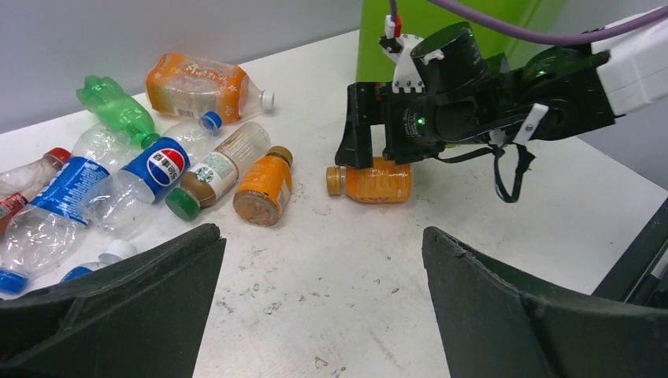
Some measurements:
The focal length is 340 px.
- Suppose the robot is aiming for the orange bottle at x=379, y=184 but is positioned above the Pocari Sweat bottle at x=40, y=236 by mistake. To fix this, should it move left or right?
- right
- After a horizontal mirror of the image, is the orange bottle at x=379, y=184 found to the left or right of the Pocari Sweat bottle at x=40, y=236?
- left
